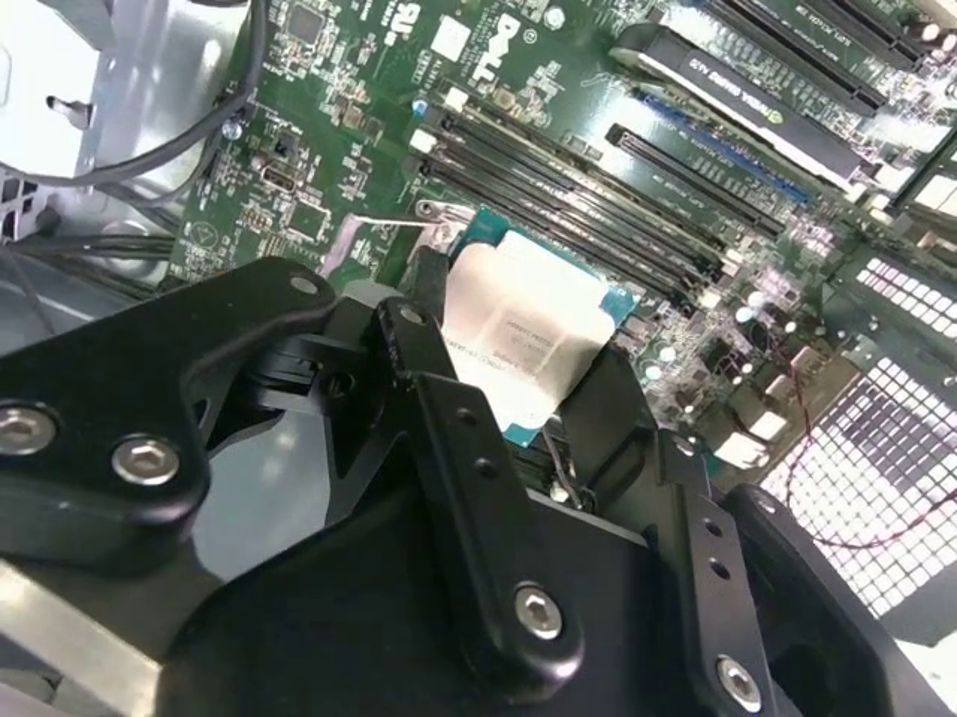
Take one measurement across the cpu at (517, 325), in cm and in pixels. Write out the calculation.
True size ≈ 4.3 cm
Endpoints: (448, 273), (582, 375)
Size in the image = √((582 − 448)² + (375 − 273)²) = 168 px
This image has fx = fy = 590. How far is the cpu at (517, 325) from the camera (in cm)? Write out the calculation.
Depth = focal length × true size / size in the image = 590 × 4.3 / 168 = 15.1 cm
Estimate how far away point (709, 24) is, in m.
0.235
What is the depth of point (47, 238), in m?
0.277
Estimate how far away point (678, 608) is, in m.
0.076
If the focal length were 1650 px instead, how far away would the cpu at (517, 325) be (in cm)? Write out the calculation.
Depth = focal length × true size / size in the image = 1650 × 4.3 / 168 = 42.2 cm
